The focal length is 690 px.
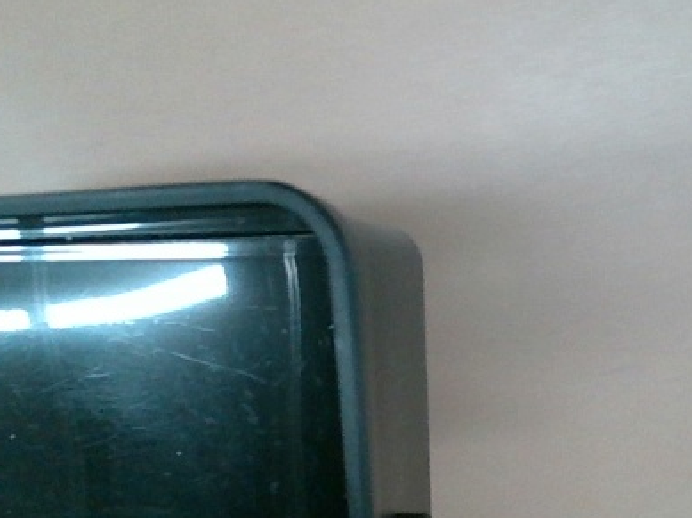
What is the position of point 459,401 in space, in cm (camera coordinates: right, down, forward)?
(5.9, 7.4, 35.1)

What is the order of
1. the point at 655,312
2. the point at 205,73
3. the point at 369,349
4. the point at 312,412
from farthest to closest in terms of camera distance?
1. the point at 205,73
2. the point at 655,312
3. the point at 312,412
4. the point at 369,349

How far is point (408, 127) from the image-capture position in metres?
0.335

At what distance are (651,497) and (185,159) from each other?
11.70 inches

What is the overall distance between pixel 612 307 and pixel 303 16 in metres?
0.205

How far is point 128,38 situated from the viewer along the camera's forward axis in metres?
0.355

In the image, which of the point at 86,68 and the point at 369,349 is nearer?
the point at 369,349

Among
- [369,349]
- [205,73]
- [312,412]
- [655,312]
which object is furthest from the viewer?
[205,73]

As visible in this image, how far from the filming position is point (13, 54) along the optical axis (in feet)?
1.206

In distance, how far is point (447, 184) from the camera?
1.101 feet

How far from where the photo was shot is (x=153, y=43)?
0.353 meters

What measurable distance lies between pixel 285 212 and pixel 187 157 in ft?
0.806

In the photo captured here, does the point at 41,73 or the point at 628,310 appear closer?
the point at 628,310

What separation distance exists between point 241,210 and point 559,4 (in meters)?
0.242

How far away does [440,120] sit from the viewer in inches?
13.06

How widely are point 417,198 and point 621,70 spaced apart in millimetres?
113

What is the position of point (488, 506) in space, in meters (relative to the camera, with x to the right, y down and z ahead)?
(0.076, 0.133, 0.357)

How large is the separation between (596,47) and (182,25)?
0.648 feet

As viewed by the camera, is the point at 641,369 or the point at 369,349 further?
the point at 641,369

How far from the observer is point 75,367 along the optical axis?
220 mm

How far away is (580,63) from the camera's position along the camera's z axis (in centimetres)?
31.5

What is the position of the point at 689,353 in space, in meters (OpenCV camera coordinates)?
(0.172, 0.047, 0.324)

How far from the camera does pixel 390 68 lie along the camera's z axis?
1.091 ft
